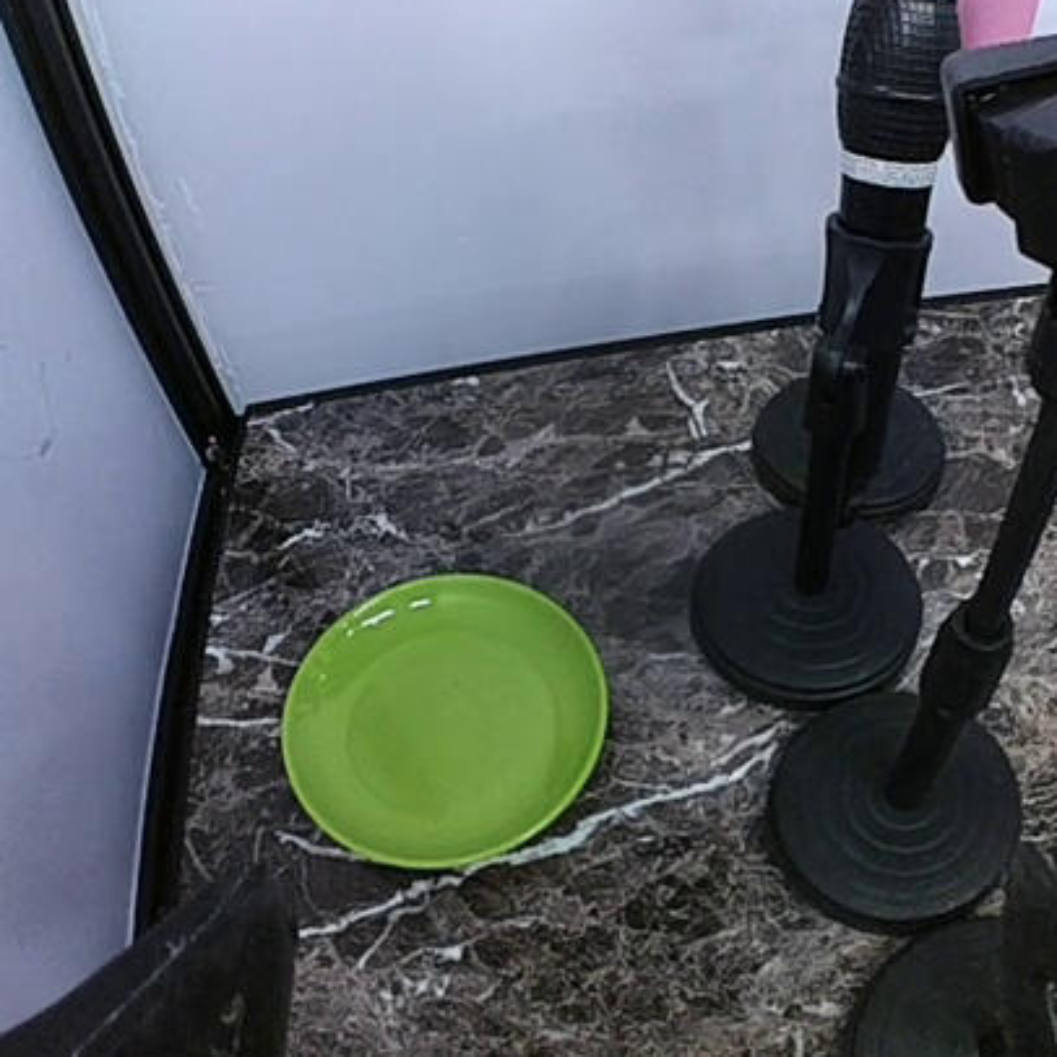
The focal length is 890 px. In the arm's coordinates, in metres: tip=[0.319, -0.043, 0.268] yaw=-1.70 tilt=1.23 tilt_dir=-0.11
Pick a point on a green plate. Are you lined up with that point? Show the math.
Green plate: at (446, 712)
Where the gripper would land if lowered vertically: below the image
Error right in the image: about -0.102 m
Error up in the image: about 0.172 m
Image right, in the arm's axes = (cos(yaw), sin(yaw)) = (cos(-1.70), sin(-1.70)) = (-0.129, -0.992)
Image up, in the arm's axes = (-sin(yaw), cos(yaw)) = (0.992, -0.129)
Move = error right * image right + error up * image up = -0.102 * (-0.129, -0.992) + 0.172 * (0.992, -0.129) = (0.184, 0.079) m
Goal = tip + move = (0.319, -0.043) + (0.184, 0.079) = (0.503, 0.036) m
Distance to move = sqrt(0.184^2 + 0.079^2) = 0.200 m
Lined up (within 0.02 m)? 0.200 >= 0.02, so no
